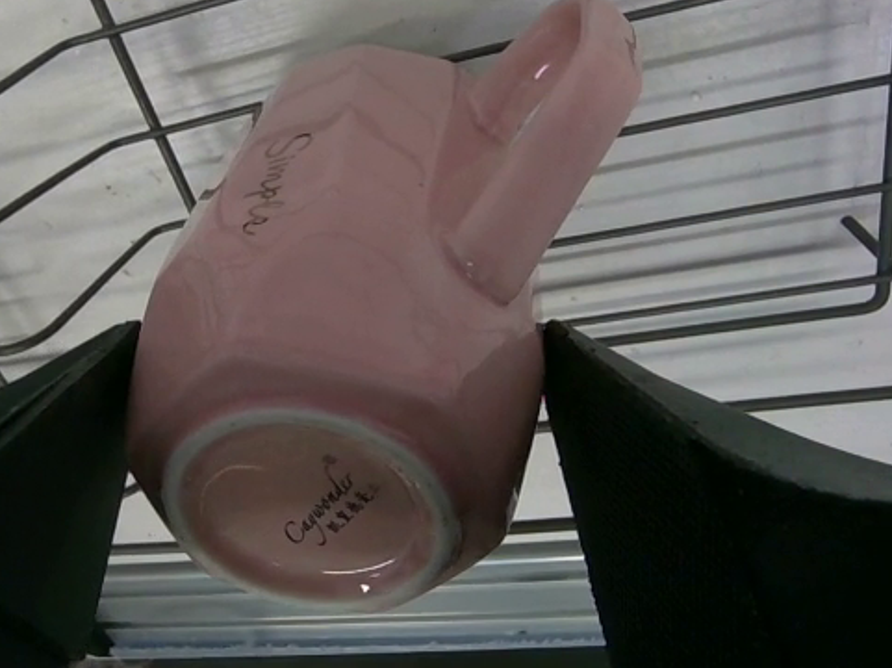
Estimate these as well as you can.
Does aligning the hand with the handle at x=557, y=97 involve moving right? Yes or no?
Yes

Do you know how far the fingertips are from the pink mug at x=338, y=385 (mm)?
48

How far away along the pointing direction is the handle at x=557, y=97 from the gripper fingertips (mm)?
16

